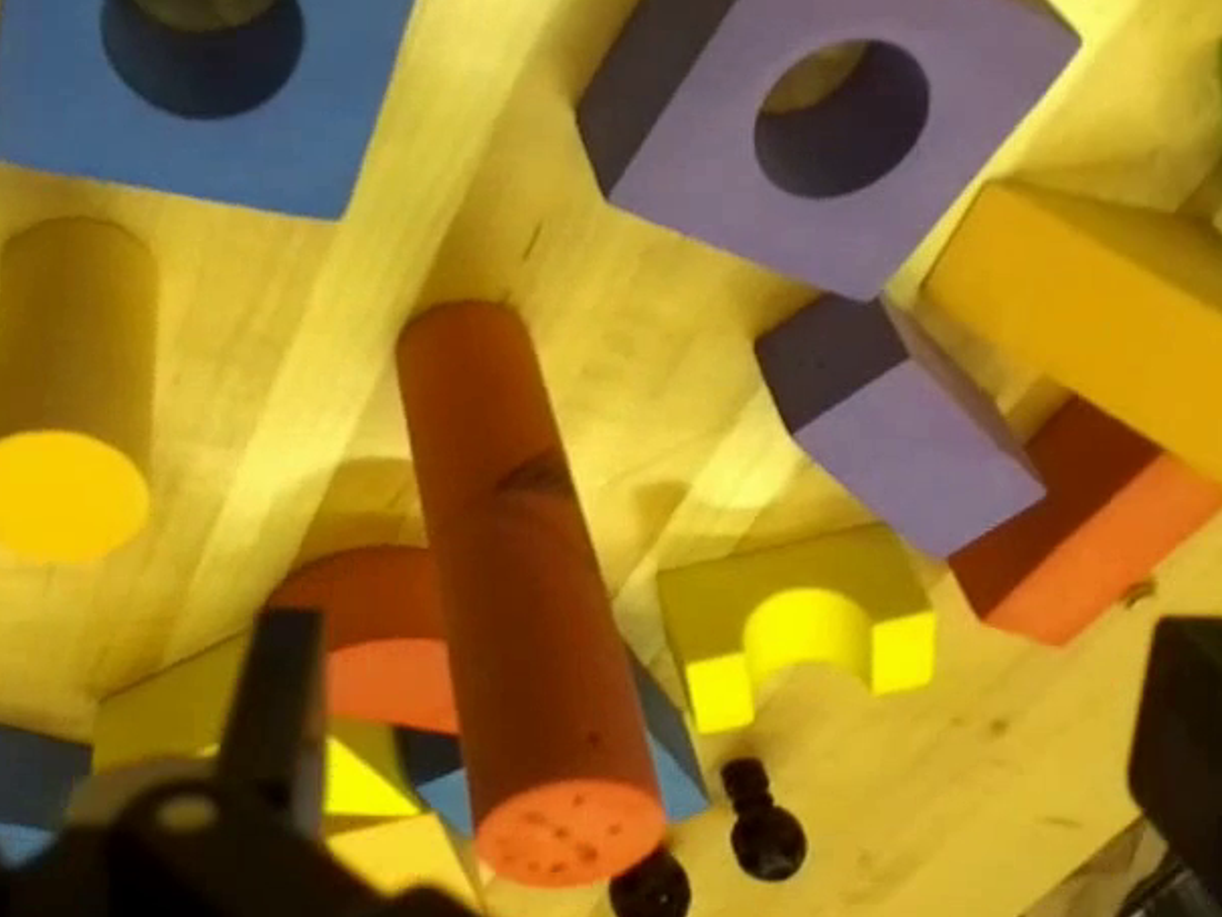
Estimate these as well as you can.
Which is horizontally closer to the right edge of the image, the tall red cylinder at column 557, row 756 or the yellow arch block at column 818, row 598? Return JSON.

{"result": "the yellow arch block"}

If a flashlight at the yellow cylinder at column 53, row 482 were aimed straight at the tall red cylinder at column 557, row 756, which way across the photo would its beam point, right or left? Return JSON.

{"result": "right"}

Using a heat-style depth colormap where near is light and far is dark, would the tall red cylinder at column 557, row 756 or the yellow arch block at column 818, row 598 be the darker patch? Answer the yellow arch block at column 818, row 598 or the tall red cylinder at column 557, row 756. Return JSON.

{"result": "the yellow arch block"}

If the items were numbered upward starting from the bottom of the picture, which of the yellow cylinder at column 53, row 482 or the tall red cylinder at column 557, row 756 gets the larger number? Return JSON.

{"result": "the yellow cylinder"}

